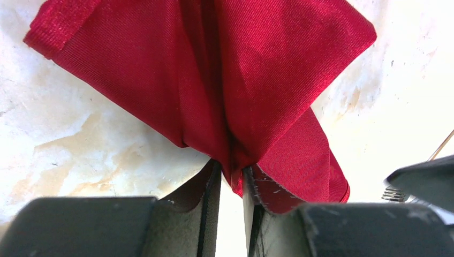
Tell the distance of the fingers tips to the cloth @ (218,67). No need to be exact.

6 centimeters

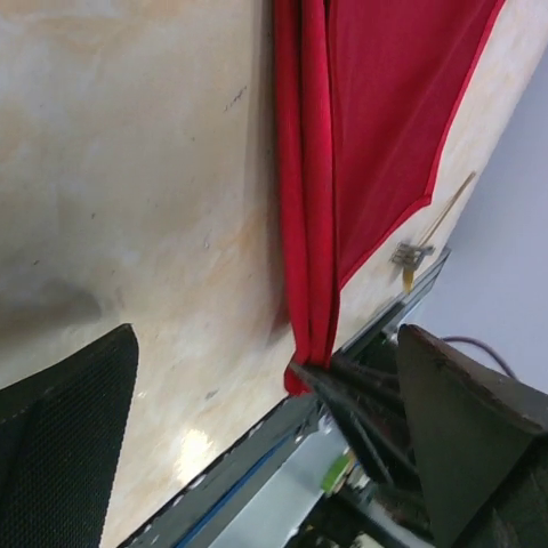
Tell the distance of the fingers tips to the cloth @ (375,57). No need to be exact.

13 centimeters

